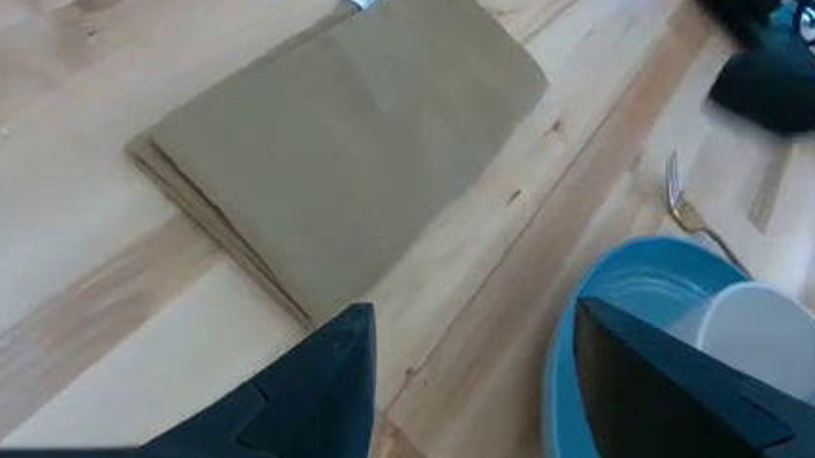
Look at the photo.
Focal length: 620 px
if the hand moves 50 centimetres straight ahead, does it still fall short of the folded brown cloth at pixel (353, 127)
No
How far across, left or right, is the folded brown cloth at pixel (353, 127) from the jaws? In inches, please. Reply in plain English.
The side offset from the fingertips to the folded brown cloth at pixel (353, 127) works out to 1.6 inches left.
